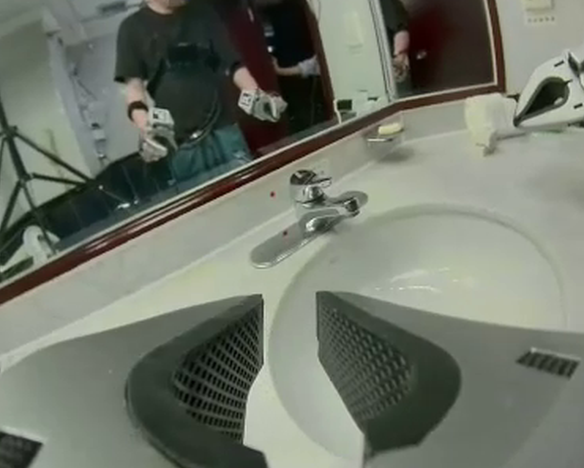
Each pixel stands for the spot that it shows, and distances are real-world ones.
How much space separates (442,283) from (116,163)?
7.742ft

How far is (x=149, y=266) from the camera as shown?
41.0 cm

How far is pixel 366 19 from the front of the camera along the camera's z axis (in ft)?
2.361

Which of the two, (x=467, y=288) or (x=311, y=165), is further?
(x=311, y=165)

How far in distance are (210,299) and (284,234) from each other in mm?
173

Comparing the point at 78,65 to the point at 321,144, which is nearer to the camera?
the point at 321,144

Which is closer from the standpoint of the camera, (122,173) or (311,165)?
(311,165)

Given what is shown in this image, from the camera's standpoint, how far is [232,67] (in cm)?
87.2

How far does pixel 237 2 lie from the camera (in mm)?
1209

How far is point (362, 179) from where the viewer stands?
55.2 centimetres

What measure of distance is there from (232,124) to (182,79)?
11.72 inches

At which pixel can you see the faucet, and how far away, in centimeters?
(308, 217), 40.7 centimeters

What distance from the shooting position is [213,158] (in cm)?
101.1

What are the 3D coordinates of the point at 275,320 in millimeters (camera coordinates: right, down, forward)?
(-21, 114, 318)

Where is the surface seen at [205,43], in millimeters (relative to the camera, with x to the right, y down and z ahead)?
(-375, -789, 767)

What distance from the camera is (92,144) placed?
1.505 m

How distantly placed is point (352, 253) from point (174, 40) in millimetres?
1033

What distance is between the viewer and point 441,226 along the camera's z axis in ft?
1.397
